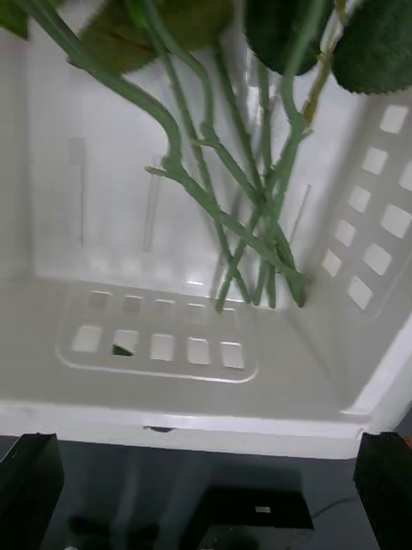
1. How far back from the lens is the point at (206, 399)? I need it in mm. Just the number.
205
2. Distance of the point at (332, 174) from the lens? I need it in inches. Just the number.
9.4
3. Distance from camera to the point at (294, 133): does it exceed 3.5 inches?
yes
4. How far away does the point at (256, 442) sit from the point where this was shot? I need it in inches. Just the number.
15.9
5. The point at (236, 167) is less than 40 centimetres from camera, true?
yes
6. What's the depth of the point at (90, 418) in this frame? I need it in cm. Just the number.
19.0
